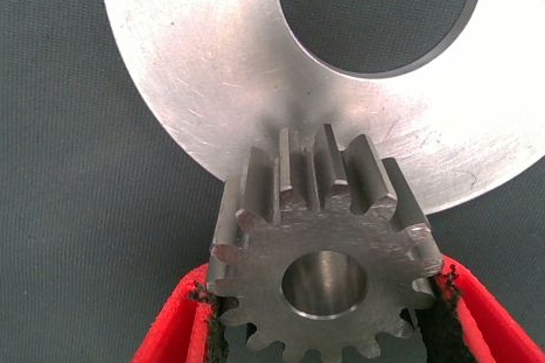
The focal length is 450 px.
<question>As the frame is displayed, does the smaller gear sit down or up from the round plate seen at x=204, y=48?</question>
<answer>down</answer>
<question>Horizontally in the photo, is the path from the round plate seen at x=204, y=48 to the smaller gear to the right or to the left?</question>
<answer>right</answer>
<question>is a 0.8 inches opening between the fingers wide enough for the smaller gear?</question>
<answer>nope</answer>
